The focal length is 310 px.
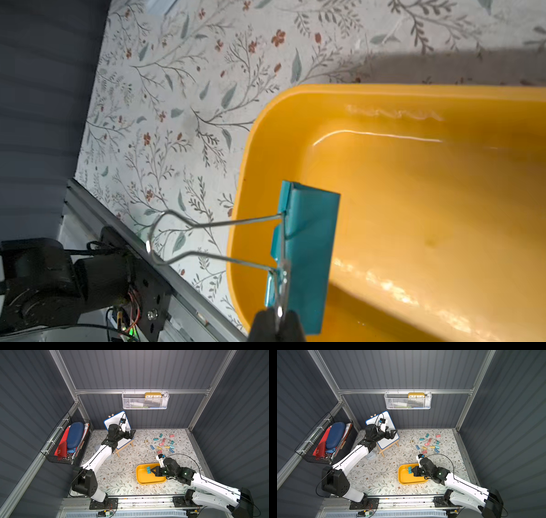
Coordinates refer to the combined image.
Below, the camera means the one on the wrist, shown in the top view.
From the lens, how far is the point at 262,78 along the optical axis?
1.036 feet

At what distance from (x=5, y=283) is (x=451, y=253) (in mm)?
404

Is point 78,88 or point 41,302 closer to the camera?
point 41,302

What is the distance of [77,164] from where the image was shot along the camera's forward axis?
0.619 meters

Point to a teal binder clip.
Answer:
[307, 253]

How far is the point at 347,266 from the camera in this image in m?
0.239

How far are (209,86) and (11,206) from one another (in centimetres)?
49.1

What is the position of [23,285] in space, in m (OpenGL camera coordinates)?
(-0.253, -0.107, -0.326)

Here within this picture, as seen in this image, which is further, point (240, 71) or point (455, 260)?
point (240, 71)

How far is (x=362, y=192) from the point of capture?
0.770ft

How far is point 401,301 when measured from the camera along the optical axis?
0.699ft

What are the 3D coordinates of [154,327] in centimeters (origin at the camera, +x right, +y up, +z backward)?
(-14.3, -17.5, -39.0)

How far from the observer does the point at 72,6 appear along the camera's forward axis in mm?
566

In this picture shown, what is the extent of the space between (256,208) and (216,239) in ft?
0.389

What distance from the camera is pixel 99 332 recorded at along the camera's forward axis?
49.5 centimetres

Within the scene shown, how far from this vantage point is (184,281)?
0.377m

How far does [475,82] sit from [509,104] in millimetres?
71
